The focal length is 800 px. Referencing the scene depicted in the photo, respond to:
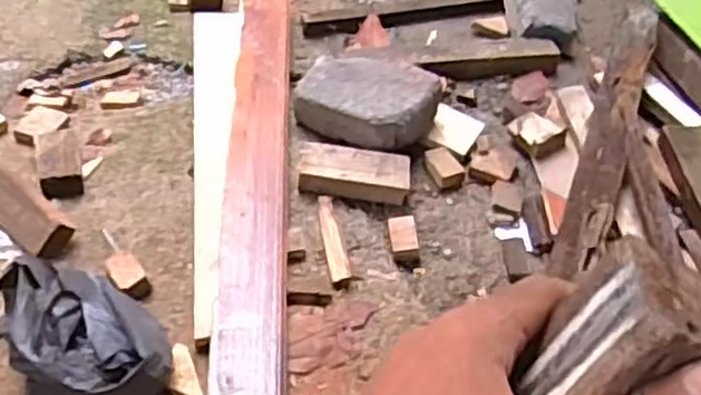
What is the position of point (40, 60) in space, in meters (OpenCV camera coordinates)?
(-0.523, -0.229, 1.301)

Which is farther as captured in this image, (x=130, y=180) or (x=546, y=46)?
(x=546, y=46)

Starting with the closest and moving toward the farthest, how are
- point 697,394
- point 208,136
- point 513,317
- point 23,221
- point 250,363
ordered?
point 697,394
point 513,317
point 250,363
point 23,221
point 208,136

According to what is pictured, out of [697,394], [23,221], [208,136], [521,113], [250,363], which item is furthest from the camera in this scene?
[521,113]

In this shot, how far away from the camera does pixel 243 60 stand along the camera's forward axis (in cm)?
126.1

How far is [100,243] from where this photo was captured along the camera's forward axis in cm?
106.0

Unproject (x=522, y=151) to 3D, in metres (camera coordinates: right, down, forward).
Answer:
(0.256, -0.071, 1.204)

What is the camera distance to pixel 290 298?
1009mm

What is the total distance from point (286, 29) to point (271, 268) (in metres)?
0.494

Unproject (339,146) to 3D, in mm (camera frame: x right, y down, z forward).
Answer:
(-17, -74, 1144)

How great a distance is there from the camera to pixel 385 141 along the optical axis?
3.753 feet

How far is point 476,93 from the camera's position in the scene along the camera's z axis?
4.225 feet

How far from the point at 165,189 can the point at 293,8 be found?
1.574 feet

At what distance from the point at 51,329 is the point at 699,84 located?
1028 millimetres

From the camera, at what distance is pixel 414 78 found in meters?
1.182

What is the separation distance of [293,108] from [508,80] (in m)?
0.361

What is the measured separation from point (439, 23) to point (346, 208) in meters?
0.473

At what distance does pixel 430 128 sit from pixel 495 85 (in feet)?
0.515

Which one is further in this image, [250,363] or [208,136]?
[208,136]

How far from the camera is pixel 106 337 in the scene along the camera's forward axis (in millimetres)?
915

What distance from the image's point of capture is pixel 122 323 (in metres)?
0.920

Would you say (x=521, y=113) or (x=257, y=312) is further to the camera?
(x=521, y=113)

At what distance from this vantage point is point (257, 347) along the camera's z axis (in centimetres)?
93.9
